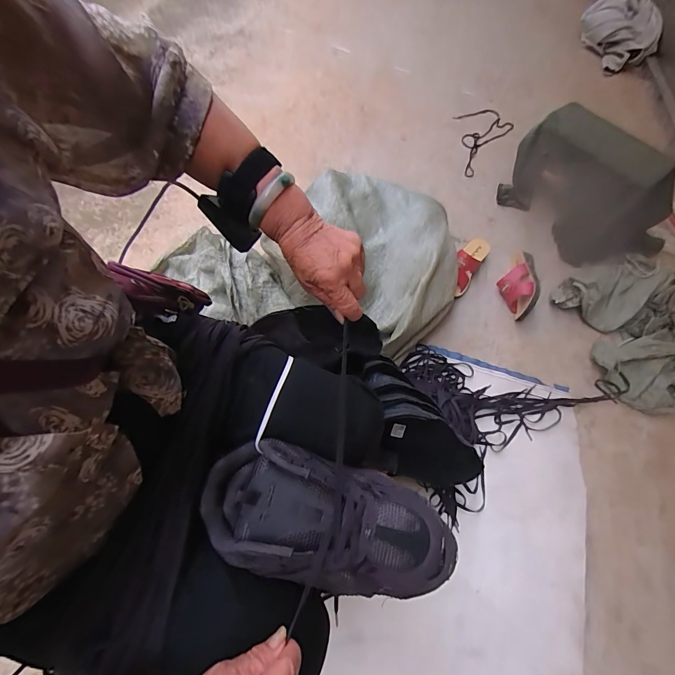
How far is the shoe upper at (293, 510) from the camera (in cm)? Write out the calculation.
Edge pixels: (203, 488), (455, 568)
Real span: about 27.1 cm
Span in pixels = sqrt((455 - 203)^2 + (568 - 488)^2) = 264 px
Focal length: about 350 px
Distance from the camera = focal length * real span / span in pixels = 350 * 27.1 / 264 = 35.9 cm
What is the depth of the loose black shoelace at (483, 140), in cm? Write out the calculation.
Edge pixels: (471, 112), (471, 178)
Real span: about 23.6 cm
Span in pixels = 178 - 112 = 66 px
Distance from the camera = focal length * real span / span in pixels = 350 * 23.6 / 66 = 125.2 cm
